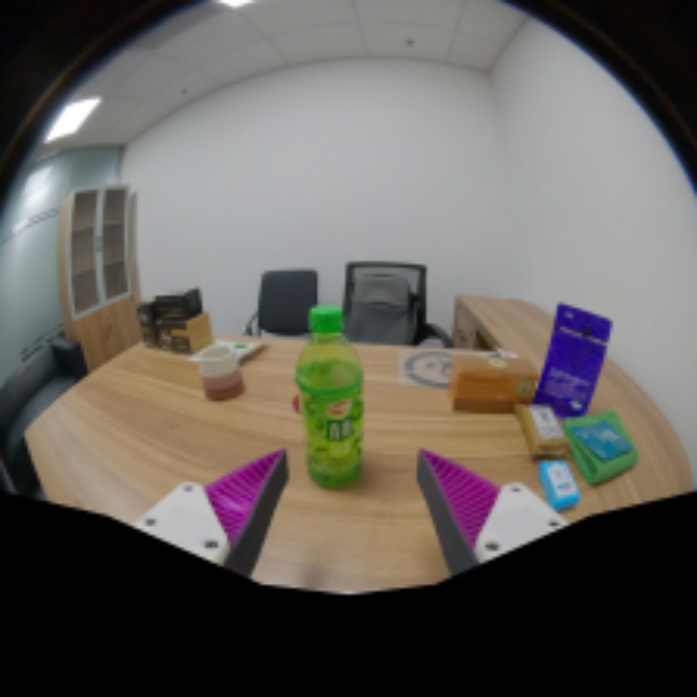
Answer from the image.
Q: what is distance of pixel <309, 188> to the camera
Reply in plain English.
A: The camera depth at pixel <309, 188> is 1.495m.
Q: How far is pixel <269, 415> from where the picture was taken? Reply in plain English.
A: From the viewpoint of this photo, pixel <269, 415> is 0.419m away.
Q: Please determine how far apart pixel <269, 415> and pixel <309, 188> are. Reply in plain English.
A: Straight-line distance, pixel <269, 415> to pixel <309, 188>: 1.553m.
Q: Range to pixel <225, 163>? Reply in plain English.
A: The camera is separated from pixel <225, 163> by 1.479m.
Q: If I'm looking through this camera, how far away is pixel <147, 402>? Reply in plain English.
A: From where the picture was taken, pixel <147, 402> is about 0.421m away.
Q: what depth is pixel <546, 402> at
Reply in plain English.
A: The distance from the camera to pixel <546, 402> is 0.387m.
